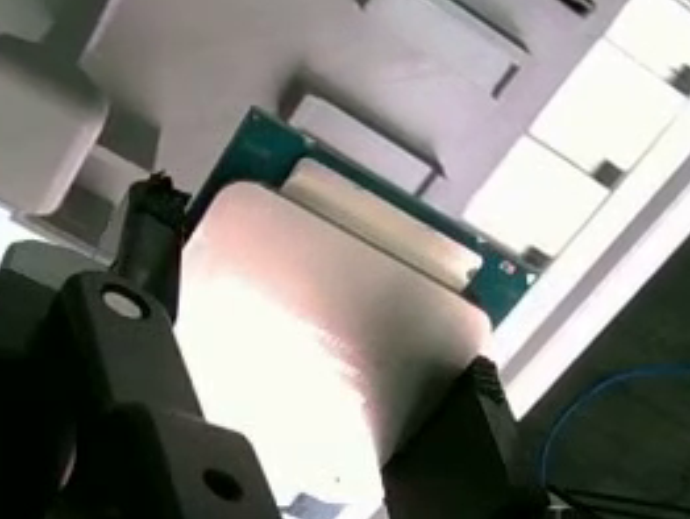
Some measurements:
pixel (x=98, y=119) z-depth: 21.9 cm
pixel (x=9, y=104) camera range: 20.9 cm
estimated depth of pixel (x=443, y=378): 16.5 cm
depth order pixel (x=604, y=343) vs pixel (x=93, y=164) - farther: pixel (x=604, y=343)
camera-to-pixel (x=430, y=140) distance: 36.9 cm
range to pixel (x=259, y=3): 34.5 cm
